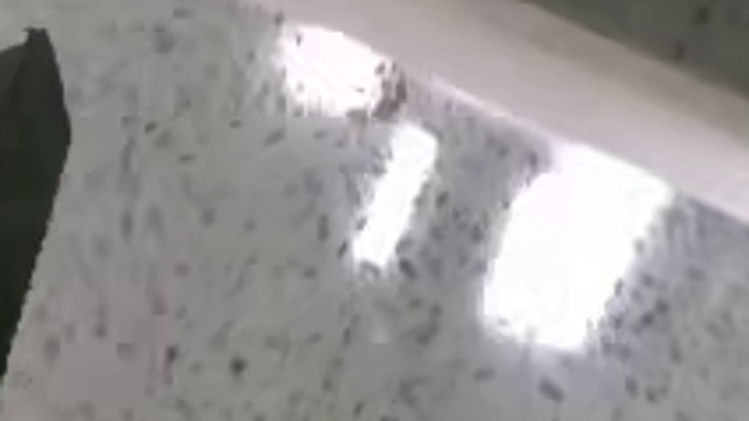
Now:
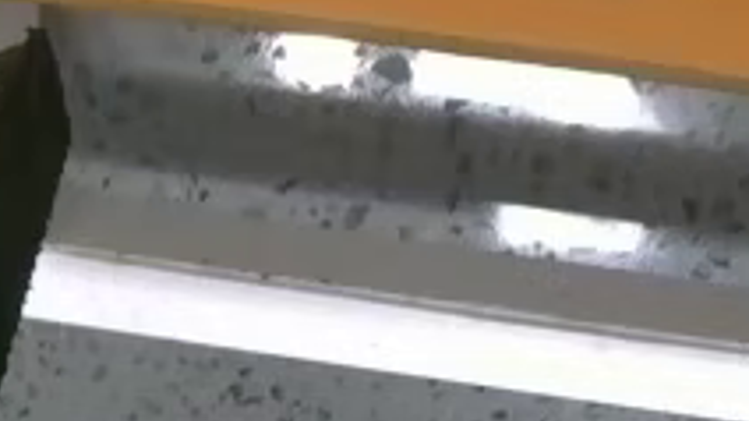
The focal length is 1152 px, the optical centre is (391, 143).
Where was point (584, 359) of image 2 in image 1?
out of view
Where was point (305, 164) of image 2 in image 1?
out of view
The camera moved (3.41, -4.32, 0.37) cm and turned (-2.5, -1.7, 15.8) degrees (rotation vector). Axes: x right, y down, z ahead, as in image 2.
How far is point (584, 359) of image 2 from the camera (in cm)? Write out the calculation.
In image 1: out of view, so can't triangulate
Depth by eye ≈ 14.7 cm
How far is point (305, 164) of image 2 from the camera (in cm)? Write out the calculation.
In image 1: out of view, so can't triangulate
Depth by eye ≈ 17.2 cm
